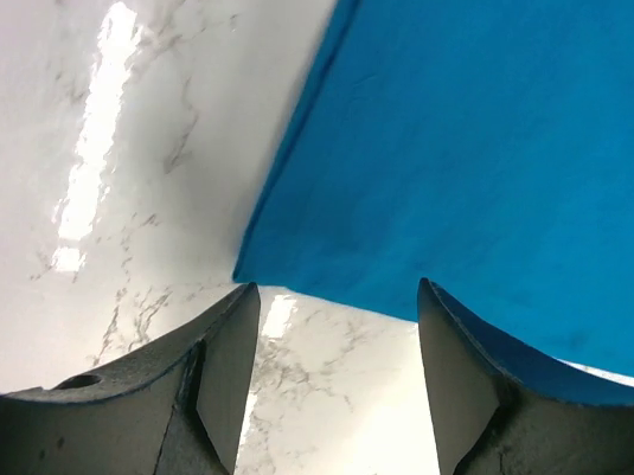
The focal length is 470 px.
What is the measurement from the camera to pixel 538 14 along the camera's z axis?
0.503 feet

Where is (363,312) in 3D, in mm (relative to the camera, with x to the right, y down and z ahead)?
(18, 30, 183)

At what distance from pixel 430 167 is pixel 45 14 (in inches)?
4.91

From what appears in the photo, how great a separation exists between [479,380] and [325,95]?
0.10 metres

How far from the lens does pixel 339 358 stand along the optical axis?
189 mm

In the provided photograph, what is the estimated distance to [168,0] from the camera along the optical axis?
0.13 m

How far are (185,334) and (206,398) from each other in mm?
15

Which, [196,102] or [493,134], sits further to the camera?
[493,134]

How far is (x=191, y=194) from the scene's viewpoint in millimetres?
152

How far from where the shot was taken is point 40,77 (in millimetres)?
131

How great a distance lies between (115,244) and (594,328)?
213 millimetres

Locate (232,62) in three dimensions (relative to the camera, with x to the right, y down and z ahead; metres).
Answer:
(-0.025, -0.053, 0.140)

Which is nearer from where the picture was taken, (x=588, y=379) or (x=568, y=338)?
(x=588, y=379)

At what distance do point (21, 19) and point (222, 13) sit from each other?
0.05 metres

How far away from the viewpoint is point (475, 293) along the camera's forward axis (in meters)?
0.19

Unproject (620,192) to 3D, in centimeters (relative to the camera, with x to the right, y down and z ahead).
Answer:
(12.9, -1.9, 18.9)

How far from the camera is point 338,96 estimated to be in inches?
5.87

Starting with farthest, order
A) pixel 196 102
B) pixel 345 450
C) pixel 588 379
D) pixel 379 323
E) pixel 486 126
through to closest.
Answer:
pixel 345 450
pixel 379 323
pixel 486 126
pixel 196 102
pixel 588 379

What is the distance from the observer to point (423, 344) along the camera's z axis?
0.14m

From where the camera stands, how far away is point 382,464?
8.59 inches

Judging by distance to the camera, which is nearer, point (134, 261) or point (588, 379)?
point (588, 379)

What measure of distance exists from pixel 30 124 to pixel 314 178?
0.09 metres

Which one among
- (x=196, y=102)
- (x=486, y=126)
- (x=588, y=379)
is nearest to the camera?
(x=588, y=379)
